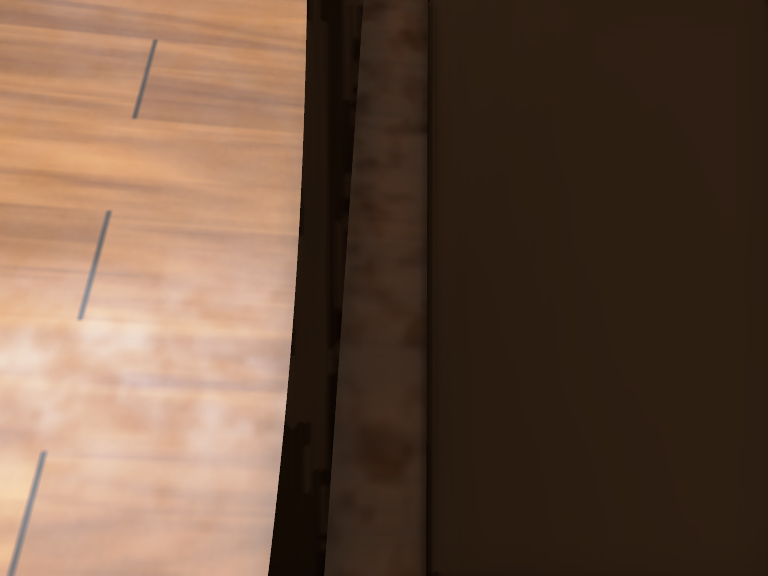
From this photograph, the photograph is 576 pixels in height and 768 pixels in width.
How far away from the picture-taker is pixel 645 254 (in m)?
0.129

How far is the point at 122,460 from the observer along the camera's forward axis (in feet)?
1.299

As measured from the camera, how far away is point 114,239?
18.22 inches

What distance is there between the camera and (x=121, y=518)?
381mm

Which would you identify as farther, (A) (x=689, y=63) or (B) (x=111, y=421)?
(B) (x=111, y=421)

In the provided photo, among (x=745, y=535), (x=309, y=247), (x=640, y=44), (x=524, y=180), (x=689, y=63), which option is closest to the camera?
(x=309, y=247)

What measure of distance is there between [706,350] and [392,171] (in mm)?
440

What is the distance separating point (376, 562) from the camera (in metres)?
0.387

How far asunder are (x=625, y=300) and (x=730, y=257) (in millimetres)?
38

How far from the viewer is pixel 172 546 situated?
0.378 meters

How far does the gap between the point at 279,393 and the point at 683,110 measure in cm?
37.4

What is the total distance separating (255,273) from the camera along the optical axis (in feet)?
1.523

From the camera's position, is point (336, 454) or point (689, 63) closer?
point (689, 63)

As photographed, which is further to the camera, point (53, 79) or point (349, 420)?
point (53, 79)

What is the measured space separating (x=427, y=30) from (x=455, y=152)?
0.298 metres

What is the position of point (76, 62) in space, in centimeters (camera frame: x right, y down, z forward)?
(-33.3, -24.4, 53.1)

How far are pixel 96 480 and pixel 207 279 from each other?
0.609 feet

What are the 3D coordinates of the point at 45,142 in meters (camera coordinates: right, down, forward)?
(-0.340, -0.146, 0.492)

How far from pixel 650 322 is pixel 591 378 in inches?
1.33

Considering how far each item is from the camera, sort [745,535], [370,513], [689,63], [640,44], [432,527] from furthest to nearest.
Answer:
[370,513] → [432,527] → [640,44] → [689,63] → [745,535]

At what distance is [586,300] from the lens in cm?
15.9

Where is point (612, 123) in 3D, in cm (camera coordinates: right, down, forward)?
(7.0, -5.0, 15.1)

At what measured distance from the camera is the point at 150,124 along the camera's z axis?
51.2 centimetres
